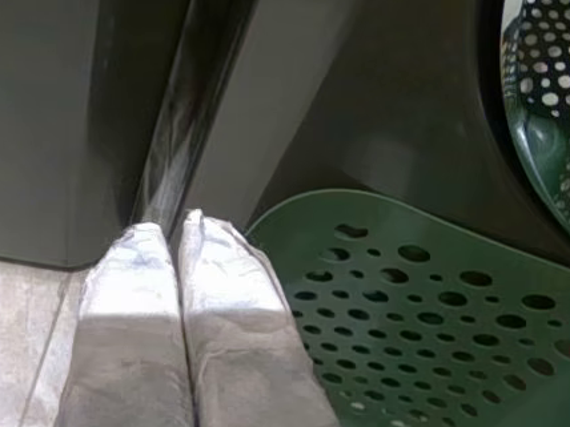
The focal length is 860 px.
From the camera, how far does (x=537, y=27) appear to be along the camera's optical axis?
0.38 meters

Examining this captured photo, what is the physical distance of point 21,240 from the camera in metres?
0.70

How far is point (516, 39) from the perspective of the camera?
0.39 metres

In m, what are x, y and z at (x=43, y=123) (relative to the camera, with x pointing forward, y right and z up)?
(0.546, -0.157, 0.060)

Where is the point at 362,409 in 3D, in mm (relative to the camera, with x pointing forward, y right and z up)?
(724, 60, -160)

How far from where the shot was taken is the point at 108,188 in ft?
2.08

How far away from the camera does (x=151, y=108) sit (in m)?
0.55

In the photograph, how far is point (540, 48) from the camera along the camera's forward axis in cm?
38.9

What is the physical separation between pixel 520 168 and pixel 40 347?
0.44 meters

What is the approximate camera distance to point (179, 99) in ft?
1.82

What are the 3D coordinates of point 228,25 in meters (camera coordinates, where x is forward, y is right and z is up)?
(0.483, -0.034, 0.102)

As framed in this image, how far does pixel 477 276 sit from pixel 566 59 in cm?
18.2

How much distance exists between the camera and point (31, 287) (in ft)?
2.46

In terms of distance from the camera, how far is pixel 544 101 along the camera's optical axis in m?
0.41
